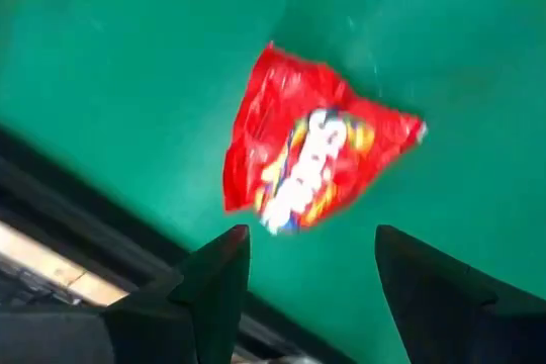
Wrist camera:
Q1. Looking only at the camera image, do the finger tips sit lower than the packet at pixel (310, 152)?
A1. Yes.

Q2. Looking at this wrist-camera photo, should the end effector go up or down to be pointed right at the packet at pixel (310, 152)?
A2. In my own camera frame, to point at the packet at pixel (310, 152) I have to go up.

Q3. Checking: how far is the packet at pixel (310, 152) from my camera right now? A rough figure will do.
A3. By my estimate, the packet at pixel (310, 152) is 13 centimeters from the camera.

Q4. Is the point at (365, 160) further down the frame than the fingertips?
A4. No.

